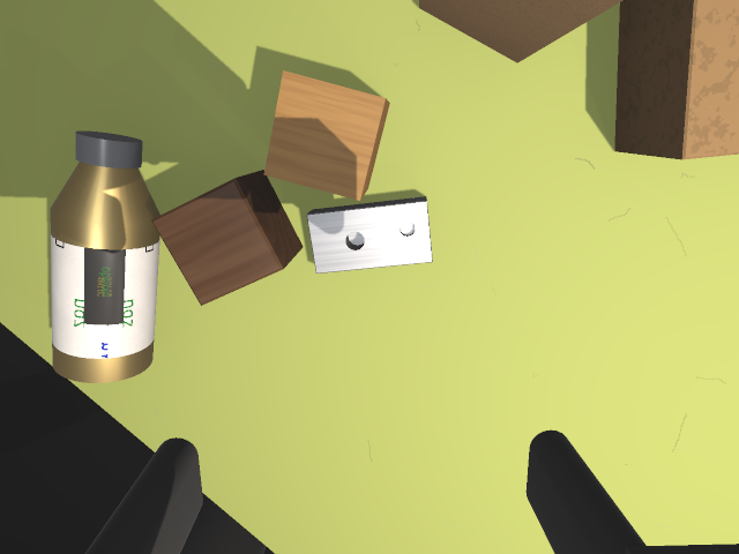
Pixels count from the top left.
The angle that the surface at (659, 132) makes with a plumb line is 0 degrees.
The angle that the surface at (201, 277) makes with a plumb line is 90 degrees.
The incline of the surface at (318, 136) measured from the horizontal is 0 degrees.
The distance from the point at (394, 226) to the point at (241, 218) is 8 cm.
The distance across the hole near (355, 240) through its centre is 1 cm.
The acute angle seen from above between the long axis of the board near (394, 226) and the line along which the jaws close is 7 degrees.
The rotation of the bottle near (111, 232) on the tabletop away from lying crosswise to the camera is 79 degrees.
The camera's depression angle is 72 degrees.
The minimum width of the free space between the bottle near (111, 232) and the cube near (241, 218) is 1 cm.
